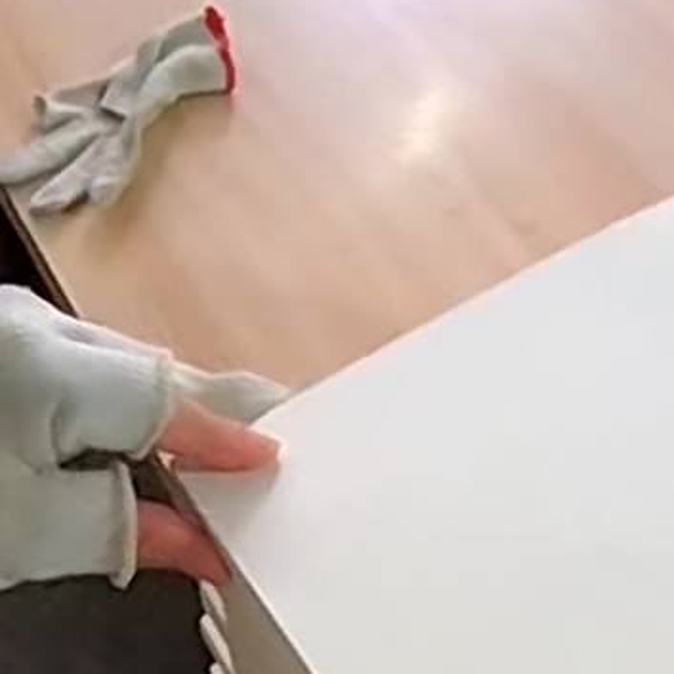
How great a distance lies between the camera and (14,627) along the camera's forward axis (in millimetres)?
1511

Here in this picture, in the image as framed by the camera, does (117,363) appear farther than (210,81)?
No

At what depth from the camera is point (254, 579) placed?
325 millimetres

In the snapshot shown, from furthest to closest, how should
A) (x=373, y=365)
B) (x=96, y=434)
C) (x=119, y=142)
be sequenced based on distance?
(x=119, y=142)
(x=373, y=365)
(x=96, y=434)

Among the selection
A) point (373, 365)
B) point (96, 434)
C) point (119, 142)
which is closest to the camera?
point (96, 434)

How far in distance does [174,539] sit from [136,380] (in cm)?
4.6

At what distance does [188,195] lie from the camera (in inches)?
32.57

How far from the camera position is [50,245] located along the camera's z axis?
0.810 m

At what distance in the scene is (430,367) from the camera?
363mm

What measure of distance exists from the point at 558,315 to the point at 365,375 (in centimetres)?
6.0

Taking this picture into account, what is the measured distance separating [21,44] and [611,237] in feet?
2.165

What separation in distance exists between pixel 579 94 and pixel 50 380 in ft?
2.032

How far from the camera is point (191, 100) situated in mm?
873

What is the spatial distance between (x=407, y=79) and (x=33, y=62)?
27.1cm

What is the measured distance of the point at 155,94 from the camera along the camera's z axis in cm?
85.4

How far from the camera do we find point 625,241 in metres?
0.396

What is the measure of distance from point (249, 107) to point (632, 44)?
26.5 cm

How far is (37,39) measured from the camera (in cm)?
95.1

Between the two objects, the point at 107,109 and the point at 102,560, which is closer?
the point at 102,560

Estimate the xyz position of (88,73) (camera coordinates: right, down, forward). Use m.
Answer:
(-0.180, -0.191, 0.939)

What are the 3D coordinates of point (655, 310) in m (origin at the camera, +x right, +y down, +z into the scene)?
(0.091, -0.008, 0.386)

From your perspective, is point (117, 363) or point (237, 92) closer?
point (117, 363)

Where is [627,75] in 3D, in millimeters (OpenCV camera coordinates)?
(191, -173, 884)
